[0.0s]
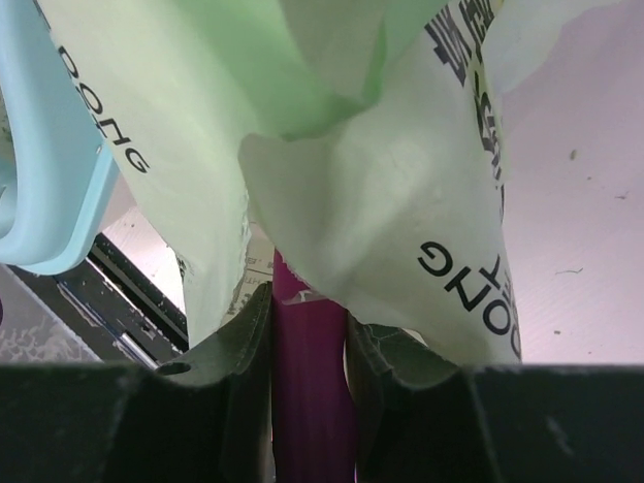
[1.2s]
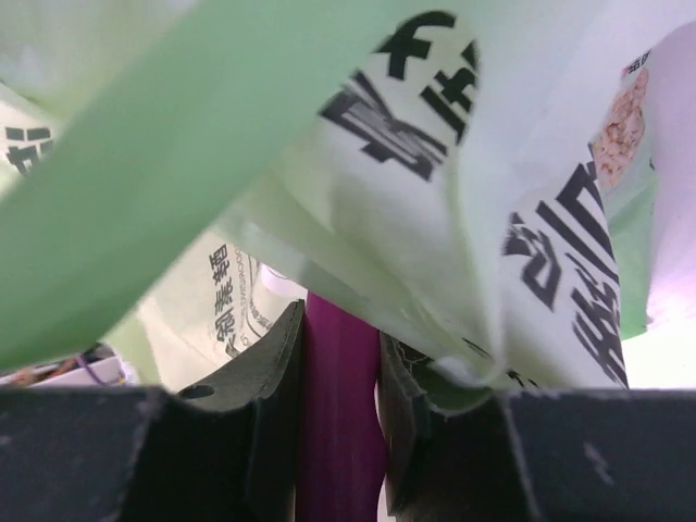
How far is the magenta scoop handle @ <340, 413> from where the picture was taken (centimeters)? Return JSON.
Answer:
{"value_cm": 10.5}
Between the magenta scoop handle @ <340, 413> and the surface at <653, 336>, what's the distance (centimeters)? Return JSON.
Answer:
{"value_cm": 17.1}
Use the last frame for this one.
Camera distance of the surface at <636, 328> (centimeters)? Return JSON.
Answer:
{"value_cm": 19.5}
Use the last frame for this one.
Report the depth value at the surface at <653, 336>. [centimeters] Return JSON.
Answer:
{"value_cm": 19.7}
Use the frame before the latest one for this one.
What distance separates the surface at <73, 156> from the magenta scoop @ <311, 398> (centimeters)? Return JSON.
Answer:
{"value_cm": 23.4}
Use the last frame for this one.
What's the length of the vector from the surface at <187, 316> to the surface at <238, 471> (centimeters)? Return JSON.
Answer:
{"value_cm": 11.1}
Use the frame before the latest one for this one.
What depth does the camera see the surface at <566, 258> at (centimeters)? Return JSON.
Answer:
{"value_cm": 28.0}
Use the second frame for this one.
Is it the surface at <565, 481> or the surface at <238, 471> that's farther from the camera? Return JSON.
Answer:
{"value": "surface at <238, 471>"}
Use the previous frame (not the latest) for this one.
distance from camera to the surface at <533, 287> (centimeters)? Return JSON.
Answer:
{"value_cm": 29.4}
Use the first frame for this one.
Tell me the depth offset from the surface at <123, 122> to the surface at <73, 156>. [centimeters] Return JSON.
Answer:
{"value_cm": 16.1}
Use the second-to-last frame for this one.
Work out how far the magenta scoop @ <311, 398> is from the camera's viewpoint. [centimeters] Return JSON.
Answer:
{"value_cm": 10.1}
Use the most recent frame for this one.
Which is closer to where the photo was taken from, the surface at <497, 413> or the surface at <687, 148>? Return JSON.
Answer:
{"value": "surface at <497, 413>"}
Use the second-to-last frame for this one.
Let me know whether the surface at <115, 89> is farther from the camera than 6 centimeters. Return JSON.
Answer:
{"value": true}
